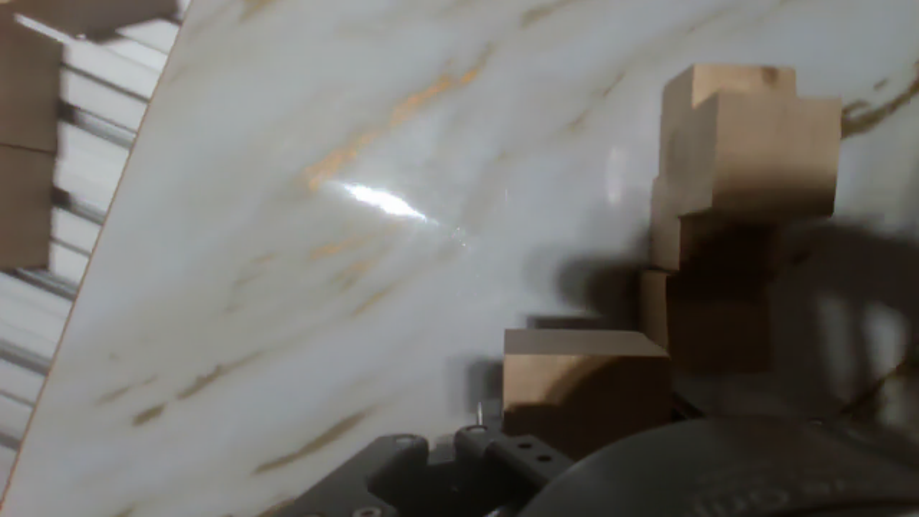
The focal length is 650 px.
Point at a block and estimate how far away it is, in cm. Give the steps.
Position in the image: (704, 309)
Opposite edges: (642, 322), (768, 322)
Span in pixels = 768 − 642 = 126 px
True span ≈ 6.0 cm
Depth = focal length × true span ÷ span in pixels = 650 × 6.0 ÷ 126 = 31.0 cm
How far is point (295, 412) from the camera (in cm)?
36.2
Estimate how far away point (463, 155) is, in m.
0.354
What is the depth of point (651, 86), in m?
0.351
